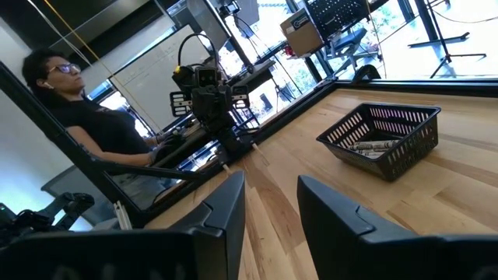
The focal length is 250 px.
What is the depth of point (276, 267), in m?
0.33
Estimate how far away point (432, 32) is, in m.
2.79
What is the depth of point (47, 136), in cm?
65.0
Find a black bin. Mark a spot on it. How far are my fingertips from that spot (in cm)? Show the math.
Where the fingertips would meet: pixel (278, 183), depth: about 10.9 cm
Black bin: pixel (377, 121), depth: about 42.9 cm
Ahead = object depth - fingertip depth = 42.9 - 10.9 = 32.0 cm
Right of the fingertips: about 20.0 cm
Down from the fingertips: about -5.1 cm
Straight-line distance = sqrt(ahead^2 + right^2 + down^2) = sqrt(32.0^2 + 20.0^2 + (-5.1)^2) = 38.1 cm
